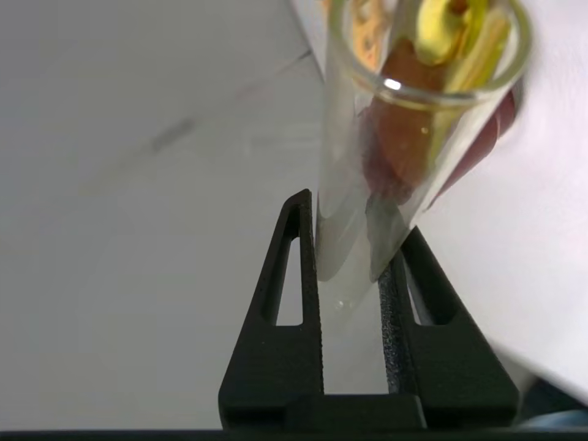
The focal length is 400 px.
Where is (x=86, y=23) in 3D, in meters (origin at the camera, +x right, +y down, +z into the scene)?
(-0.170, -0.162, 0.327)

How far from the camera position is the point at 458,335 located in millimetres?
76

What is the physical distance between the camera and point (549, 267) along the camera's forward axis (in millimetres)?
324

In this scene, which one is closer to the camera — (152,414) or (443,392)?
(443,392)

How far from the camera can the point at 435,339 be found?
75mm

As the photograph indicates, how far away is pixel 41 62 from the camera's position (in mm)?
321

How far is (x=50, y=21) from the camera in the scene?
0.32 meters

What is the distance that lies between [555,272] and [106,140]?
0.41m

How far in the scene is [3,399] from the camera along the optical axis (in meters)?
0.38

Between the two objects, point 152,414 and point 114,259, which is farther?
point 152,414

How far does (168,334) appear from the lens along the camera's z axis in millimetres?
433

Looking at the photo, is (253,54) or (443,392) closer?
(443,392)

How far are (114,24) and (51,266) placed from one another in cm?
22.0

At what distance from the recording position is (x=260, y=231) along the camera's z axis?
0.45 meters

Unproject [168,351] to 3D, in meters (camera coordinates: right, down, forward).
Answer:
(-0.137, 0.143, 0.438)

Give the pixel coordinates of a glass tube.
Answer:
(399, 141)

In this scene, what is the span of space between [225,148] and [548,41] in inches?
11.38
